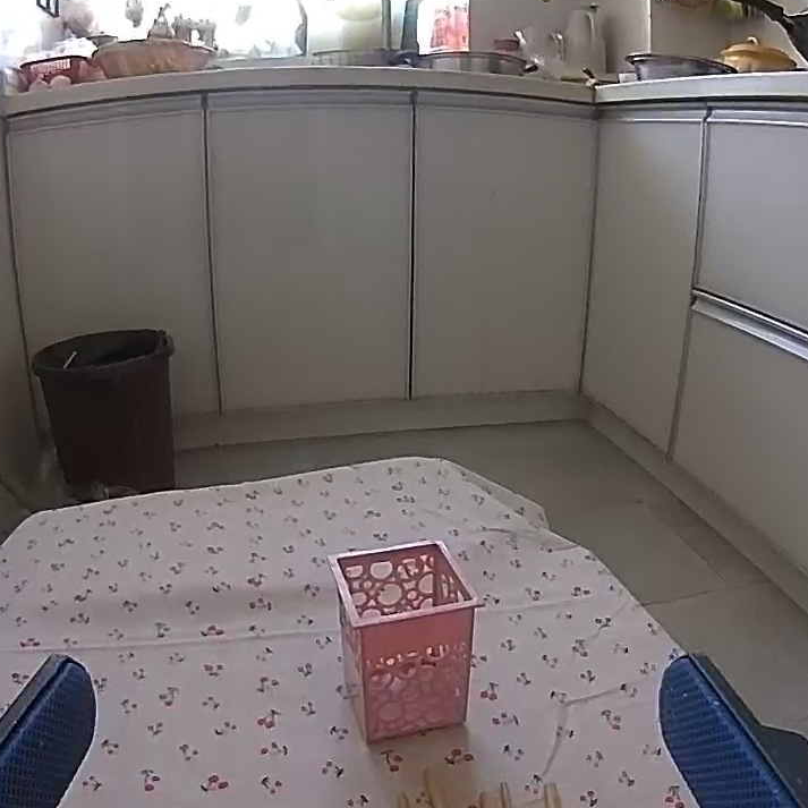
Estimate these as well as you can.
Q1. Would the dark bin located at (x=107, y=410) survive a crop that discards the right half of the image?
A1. yes

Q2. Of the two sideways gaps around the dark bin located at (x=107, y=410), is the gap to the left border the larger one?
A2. no

